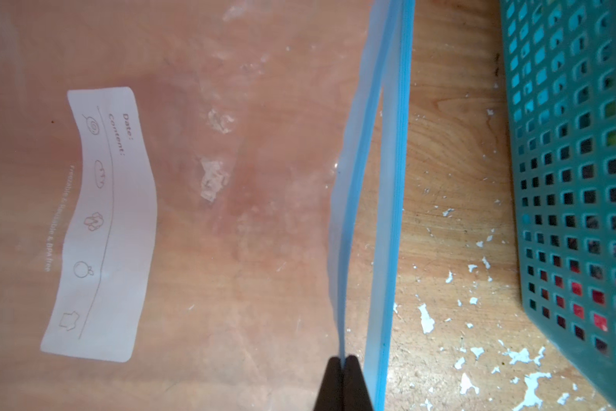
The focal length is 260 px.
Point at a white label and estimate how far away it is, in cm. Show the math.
Location: (109, 238)
Edges: (71, 219), (155, 228)
Size in the image = sqrt((155 - 71)^2 + (228 - 219)^2) = 84 px
True size: about 5.6 cm
Distance = focal length * true size / size in the image = 260 * 5.6 / 84 = 17.3 cm
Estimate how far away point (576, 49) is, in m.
0.12
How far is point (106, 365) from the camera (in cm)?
17.9
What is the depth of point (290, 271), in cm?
18.5
